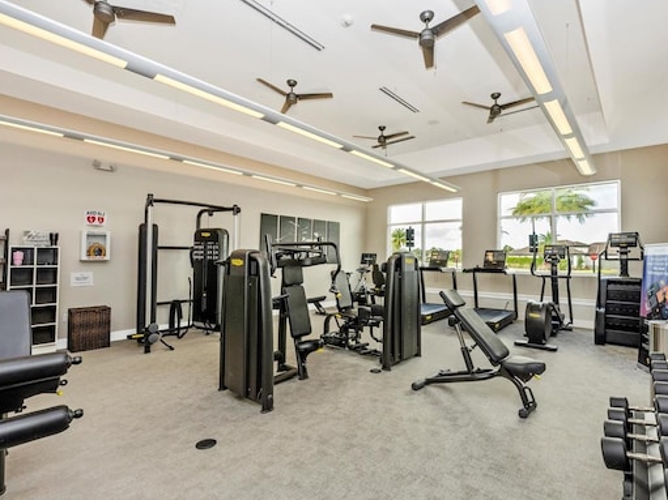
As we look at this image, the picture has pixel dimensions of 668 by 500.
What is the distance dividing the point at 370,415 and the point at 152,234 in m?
4.62

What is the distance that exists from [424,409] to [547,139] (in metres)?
6.07

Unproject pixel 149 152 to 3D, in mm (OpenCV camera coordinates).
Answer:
(-2786, -1498, 5490)

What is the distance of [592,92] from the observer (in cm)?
485

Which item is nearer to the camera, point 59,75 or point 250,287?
point 250,287

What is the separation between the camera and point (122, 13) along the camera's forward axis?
3.44 meters

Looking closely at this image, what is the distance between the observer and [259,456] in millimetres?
2536

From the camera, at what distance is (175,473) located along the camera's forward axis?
93.7 inches

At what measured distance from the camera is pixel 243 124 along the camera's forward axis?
6.67 metres

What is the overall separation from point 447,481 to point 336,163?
292 inches

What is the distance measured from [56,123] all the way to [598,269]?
31.2 ft

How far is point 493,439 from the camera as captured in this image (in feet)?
8.69

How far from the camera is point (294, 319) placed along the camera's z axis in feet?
13.5

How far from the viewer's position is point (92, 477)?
7.82 ft

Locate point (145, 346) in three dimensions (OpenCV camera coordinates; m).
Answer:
(-2.70, 1.40, 5.25)

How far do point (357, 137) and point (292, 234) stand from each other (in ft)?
9.93

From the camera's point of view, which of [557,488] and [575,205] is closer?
[557,488]

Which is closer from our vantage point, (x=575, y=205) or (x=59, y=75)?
(x=59, y=75)

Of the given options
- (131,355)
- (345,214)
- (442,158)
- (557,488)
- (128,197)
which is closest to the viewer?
(557,488)

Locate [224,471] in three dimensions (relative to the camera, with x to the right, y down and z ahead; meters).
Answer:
(-0.72, 1.47, 2.38)

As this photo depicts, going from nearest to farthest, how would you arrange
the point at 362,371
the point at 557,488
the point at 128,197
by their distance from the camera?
the point at 557,488 → the point at 362,371 → the point at 128,197

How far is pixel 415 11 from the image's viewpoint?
3.65 m

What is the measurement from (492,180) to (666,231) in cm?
338
